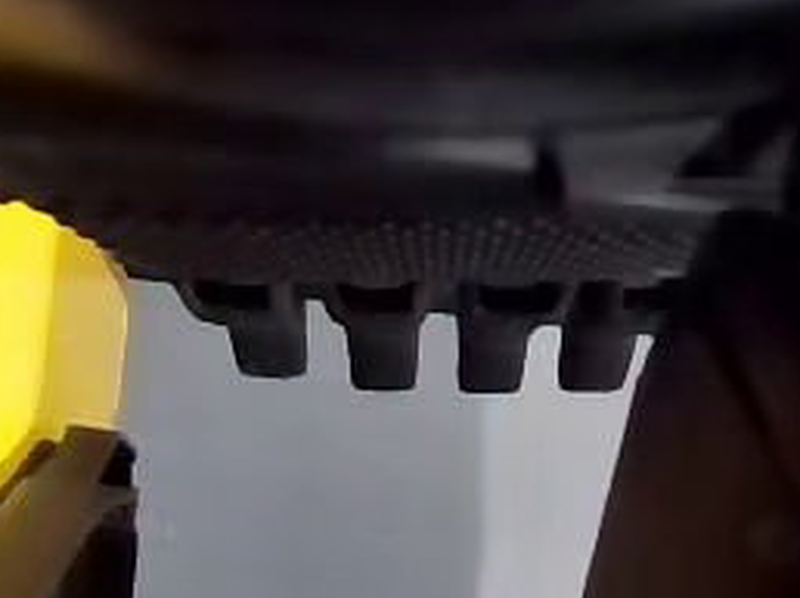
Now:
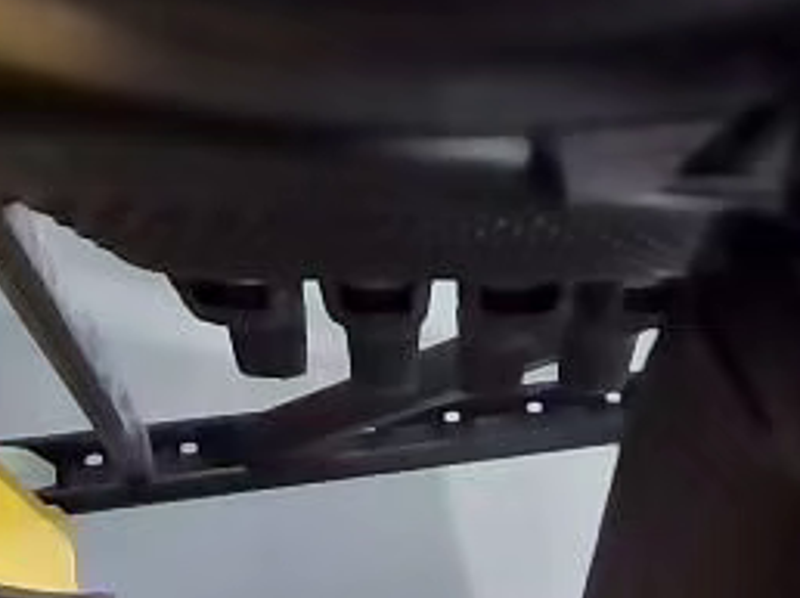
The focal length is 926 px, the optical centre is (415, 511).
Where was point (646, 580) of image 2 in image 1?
on the gripper
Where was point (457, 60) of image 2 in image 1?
on the gripper
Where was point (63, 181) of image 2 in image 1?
on the gripper
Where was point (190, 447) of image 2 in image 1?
hidden
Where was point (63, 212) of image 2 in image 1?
on the gripper
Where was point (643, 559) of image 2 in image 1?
on the gripper
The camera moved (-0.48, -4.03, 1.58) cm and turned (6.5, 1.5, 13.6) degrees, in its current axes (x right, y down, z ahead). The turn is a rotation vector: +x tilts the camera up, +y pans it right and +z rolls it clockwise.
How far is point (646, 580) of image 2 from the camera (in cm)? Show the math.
In image 1: it moves with the camera, so can't triangulate
Depth ≈ 6.3 cm
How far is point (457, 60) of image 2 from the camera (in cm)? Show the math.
In image 1: it moves with the camera, so can't triangulate
Depth ≈ 4.7 cm
